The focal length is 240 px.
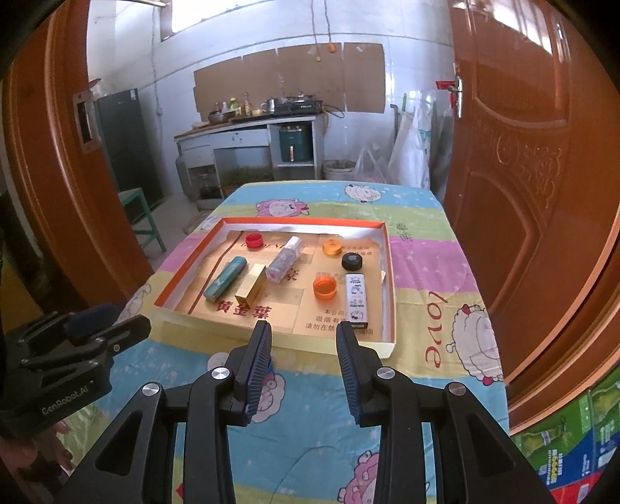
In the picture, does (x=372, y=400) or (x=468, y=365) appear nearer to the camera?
(x=372, y=400)

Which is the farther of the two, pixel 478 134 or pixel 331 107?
pixel 331 107

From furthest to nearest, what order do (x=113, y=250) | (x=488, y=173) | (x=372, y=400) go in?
(x=488, y=173)
(x=113, y=250)
(x=372, y=400)

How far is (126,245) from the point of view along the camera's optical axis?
1.033ft

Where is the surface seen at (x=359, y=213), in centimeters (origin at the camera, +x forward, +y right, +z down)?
(46.5, 10.7, -10.4)

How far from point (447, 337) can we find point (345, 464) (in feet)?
0.594

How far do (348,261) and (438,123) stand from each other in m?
1.534

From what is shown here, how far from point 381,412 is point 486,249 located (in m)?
0.780

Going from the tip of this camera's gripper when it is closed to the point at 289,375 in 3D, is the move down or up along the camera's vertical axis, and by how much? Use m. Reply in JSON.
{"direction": "down", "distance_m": 0.076}

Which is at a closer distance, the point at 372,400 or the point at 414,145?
the point at 372,400

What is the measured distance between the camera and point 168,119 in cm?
198.6

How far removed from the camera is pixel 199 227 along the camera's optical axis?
491mm

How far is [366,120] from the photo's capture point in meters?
1.703

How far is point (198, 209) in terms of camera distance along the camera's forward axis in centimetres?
209.5

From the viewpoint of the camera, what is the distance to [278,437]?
0.578ft

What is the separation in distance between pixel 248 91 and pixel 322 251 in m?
2.132

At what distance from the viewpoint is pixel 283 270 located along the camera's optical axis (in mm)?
326

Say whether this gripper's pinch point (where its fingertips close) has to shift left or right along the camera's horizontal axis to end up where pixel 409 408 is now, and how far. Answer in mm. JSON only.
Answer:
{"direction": "right", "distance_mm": 30}

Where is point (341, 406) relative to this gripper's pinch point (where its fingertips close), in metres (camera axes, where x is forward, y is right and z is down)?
(0.067, 0.032, 0.097)

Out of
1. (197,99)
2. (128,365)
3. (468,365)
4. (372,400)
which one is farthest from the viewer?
(197,99)

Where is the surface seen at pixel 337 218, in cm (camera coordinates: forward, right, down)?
(45.6, 6.2, -9.2)

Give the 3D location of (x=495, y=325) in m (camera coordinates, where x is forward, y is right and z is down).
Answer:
(0.521, 0.554, 0.177)

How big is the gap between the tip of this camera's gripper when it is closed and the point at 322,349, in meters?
0.119

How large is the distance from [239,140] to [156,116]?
149.1 centimetres

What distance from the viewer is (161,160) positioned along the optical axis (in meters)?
2.308

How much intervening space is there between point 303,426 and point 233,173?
2.100 meters

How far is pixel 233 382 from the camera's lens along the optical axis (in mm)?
75
